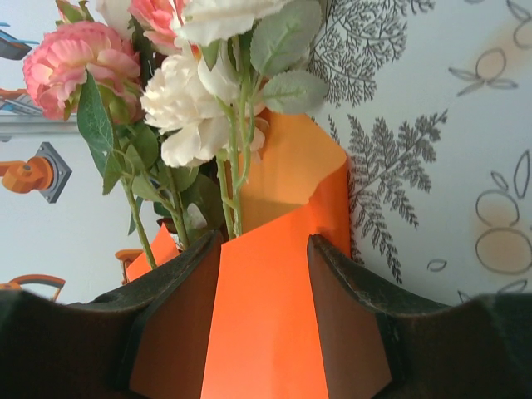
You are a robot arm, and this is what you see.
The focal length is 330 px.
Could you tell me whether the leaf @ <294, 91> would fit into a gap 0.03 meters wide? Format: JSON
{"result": true}

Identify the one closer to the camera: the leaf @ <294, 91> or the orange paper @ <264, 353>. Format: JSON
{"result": "leaf"}

